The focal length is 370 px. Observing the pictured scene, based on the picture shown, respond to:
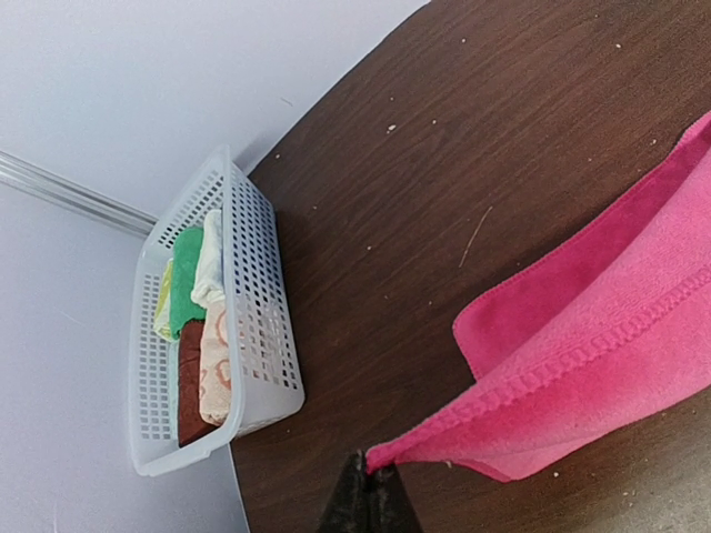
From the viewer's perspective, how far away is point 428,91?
37.1 cm

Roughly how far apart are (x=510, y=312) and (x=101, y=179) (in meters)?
0.599

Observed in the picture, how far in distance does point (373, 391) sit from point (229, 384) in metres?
0.134

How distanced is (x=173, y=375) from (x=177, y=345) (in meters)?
0.039

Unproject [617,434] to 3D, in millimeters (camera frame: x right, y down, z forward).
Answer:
(154, 96, 179)

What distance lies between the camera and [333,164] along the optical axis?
43.4cm

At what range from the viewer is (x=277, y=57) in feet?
1.451

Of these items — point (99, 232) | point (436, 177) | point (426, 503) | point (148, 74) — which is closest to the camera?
point (426, 503)

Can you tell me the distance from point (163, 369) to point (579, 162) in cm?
52.1

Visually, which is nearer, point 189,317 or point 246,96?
point 189,317

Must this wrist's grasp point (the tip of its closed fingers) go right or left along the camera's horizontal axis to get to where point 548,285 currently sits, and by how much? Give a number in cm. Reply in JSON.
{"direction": "right", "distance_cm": 12.2}

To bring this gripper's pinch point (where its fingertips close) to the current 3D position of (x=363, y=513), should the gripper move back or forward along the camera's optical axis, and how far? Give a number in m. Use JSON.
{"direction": "back", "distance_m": 0.028}

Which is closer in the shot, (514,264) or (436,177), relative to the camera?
(514,264)

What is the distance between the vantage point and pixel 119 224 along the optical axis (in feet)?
1.738

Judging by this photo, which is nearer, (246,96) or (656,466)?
(656,466)

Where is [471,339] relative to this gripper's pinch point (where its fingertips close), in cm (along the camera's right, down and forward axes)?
(7.5, -0.9, 16.4)

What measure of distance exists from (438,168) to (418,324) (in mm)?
145

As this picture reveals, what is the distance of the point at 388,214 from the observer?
13.89 inches

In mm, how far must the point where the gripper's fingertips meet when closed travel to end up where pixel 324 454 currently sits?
249

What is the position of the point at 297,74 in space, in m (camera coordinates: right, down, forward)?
(-0.096, -0.288, 0.473)

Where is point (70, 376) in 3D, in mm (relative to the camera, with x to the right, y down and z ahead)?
(-358, 121, 347)

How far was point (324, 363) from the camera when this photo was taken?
34.6 centimetres

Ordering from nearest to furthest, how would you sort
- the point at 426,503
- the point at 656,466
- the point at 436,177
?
the point at 656,466, the point at 426,503, the point at 436,177

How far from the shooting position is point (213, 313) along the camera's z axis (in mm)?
372

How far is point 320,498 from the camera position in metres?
0.301

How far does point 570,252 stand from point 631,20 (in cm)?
25.1

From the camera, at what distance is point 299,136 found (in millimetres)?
509
